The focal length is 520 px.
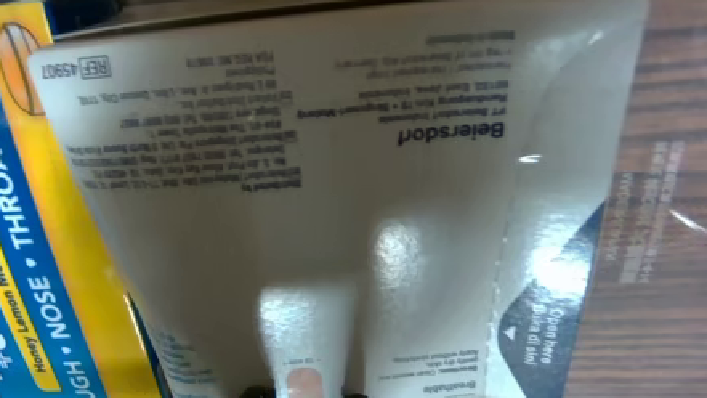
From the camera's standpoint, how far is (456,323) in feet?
0.281

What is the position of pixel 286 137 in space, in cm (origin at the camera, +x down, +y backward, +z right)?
(-0.8, -7.0, -0.9)

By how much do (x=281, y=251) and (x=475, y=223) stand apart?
0.094 feet

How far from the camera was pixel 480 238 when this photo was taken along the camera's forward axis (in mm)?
79

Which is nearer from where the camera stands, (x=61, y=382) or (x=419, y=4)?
(x=419, y=4)

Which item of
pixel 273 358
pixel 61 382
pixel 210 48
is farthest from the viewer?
pixel 61 382

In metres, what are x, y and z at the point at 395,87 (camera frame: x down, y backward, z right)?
(-0.014, -0.068, 0.005)

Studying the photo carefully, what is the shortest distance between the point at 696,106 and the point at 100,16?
0.116 m

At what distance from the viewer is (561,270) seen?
0.084 metres

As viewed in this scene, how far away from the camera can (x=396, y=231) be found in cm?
7.7

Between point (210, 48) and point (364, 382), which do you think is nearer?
point (210, 48)

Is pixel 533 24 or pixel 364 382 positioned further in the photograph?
pixel 364 382

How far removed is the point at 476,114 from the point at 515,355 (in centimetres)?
4.5

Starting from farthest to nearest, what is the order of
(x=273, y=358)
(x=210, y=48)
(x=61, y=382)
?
(x=61, y=382) → (x=273, y=358) → (x=210, y=48)

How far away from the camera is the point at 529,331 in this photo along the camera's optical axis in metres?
0.089

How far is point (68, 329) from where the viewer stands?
101 mm

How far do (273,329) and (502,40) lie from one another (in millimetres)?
54

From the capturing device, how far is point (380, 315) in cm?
8.3

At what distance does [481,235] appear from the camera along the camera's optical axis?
7.9 centimetres

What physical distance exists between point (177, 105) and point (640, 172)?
0.101 meters

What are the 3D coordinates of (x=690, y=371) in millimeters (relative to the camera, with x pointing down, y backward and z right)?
(46, -144, 89)

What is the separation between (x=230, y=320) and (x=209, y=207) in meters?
0.020

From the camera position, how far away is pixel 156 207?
0.074 meters
